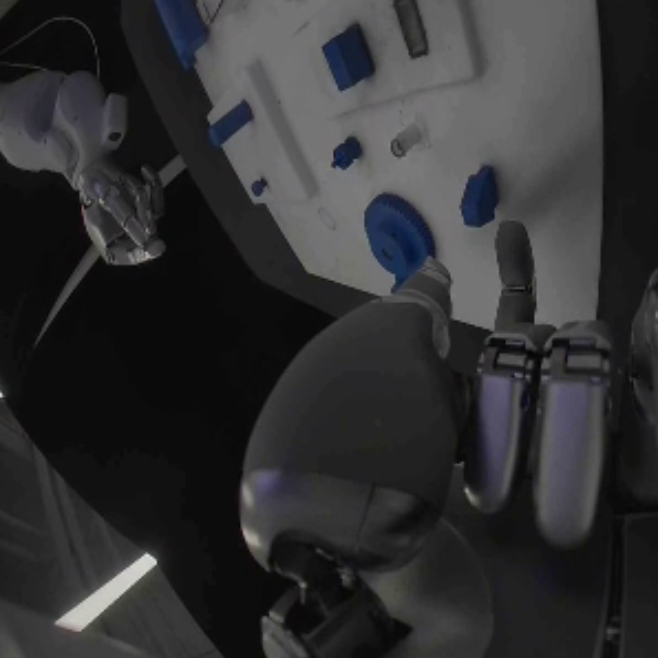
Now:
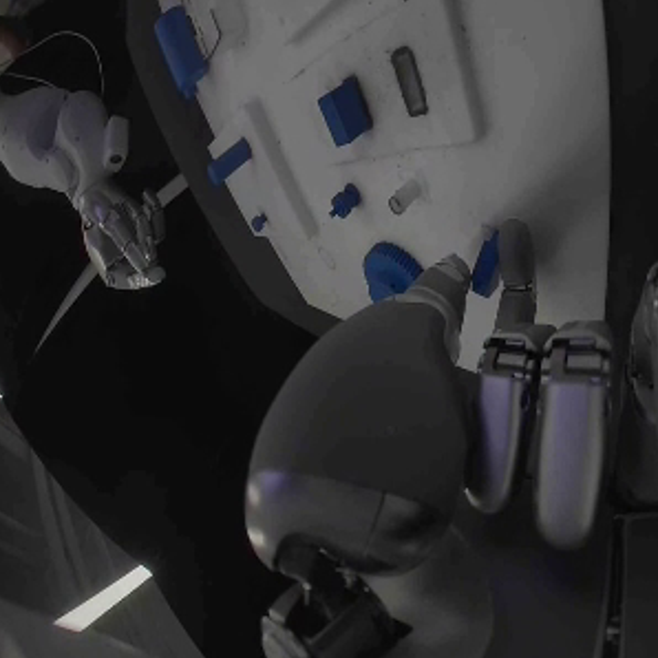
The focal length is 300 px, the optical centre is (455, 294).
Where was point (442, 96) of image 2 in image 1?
[443, 35]
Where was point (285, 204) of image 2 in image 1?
[286, 164]
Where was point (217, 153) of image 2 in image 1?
[216, 118]
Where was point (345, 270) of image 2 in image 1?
[345, 228]
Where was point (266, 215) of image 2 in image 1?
[265, 179]
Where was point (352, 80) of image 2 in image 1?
[354, 27]
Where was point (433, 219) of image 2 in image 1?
[434, 163]
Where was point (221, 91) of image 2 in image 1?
[222, 57]
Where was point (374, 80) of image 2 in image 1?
[376, 25]
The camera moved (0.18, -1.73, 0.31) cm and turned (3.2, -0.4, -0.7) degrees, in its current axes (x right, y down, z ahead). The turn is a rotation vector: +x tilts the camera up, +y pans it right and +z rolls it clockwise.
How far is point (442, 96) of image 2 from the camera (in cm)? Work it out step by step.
Same point in image 1: (443, 35)
Lens distortion: too large to triangulate
Depth by eye ≈ 10.8 cm
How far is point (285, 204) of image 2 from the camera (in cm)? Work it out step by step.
Same point in image 1: (286, 164)
Lens distortion: too large to triangulate
Depth by eye ≈ 22.5 cm
